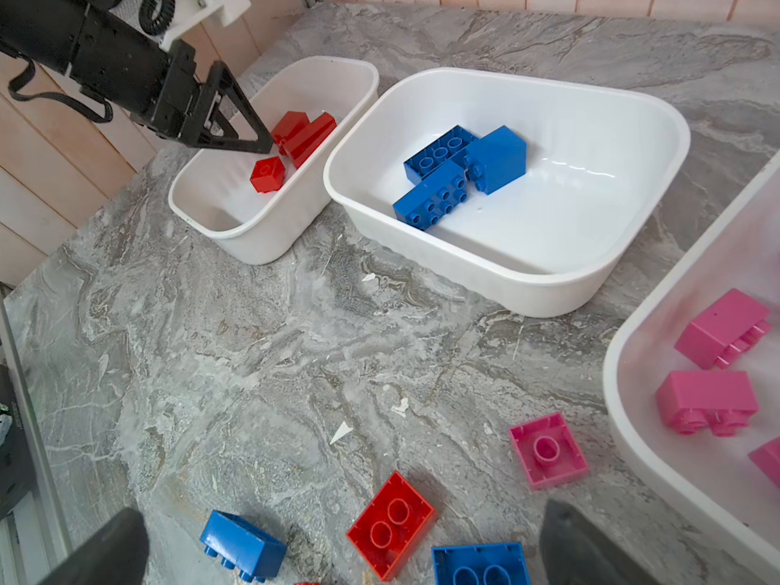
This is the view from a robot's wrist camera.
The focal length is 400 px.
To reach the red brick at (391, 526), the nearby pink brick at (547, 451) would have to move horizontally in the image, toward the left.
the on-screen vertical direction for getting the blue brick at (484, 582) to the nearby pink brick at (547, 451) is up
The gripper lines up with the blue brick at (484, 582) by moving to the right.
